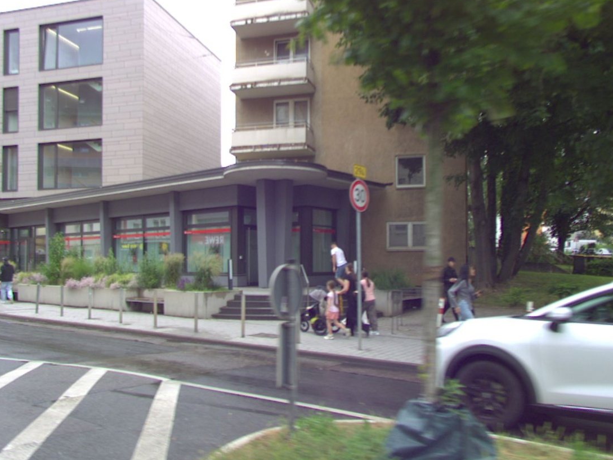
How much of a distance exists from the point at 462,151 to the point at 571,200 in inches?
729

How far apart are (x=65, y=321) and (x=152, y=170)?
18.0m

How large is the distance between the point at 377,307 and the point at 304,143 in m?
12.1

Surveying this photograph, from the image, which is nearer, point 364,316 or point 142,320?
point 364,316

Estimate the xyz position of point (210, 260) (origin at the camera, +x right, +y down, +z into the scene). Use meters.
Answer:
(-2.91, 0.92, 16.91)

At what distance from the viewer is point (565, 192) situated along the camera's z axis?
3217 cm

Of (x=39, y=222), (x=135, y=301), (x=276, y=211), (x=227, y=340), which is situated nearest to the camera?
(x=227, y=340)

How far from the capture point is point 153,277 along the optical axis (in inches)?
737

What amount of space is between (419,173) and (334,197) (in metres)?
5.54

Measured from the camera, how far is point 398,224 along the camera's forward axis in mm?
23802

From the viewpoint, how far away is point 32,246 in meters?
31.1

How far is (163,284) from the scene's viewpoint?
60.8 ft

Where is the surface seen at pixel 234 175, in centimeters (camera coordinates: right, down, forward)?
(-251, -181, 1944)

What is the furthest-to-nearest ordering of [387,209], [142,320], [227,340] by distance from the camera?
[387,209] → [142,320] → [227,340]

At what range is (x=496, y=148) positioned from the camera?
19.2m

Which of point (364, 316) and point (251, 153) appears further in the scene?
point (251, 153)

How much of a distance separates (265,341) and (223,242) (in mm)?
11267

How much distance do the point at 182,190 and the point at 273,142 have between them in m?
4.36

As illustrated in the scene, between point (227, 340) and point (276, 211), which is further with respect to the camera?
point (276, 211)

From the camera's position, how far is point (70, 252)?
22.2 m

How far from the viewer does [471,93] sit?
12.2 ft

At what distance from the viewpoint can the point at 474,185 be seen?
801 inches

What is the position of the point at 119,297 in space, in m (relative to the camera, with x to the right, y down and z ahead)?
(-6.24, 2.19, 18.41)
